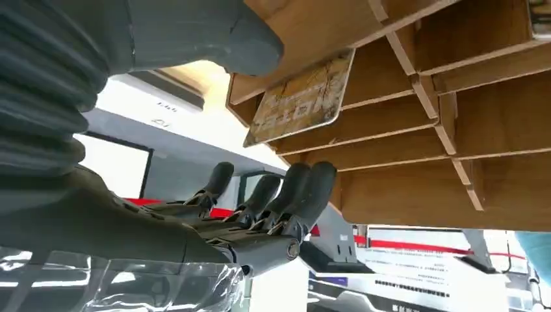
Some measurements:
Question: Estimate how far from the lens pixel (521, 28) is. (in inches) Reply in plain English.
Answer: Along the camera's viewing axis, pixel (521, 28) is 3.6 in out.

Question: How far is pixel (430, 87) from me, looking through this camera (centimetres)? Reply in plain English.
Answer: From where the picture was taken, pixel (430, 87) is about 12.0 cm away.

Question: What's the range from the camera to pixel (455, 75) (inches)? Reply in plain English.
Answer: From the viewpoint of this photo, pixel (455, 75) is 4.7 in away.

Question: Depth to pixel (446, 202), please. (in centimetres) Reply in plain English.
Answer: Looking through the camera, pixel (446, 202) is about 18.0 cm away.

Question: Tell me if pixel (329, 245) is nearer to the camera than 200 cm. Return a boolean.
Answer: true

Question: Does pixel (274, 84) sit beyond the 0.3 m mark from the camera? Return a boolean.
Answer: false

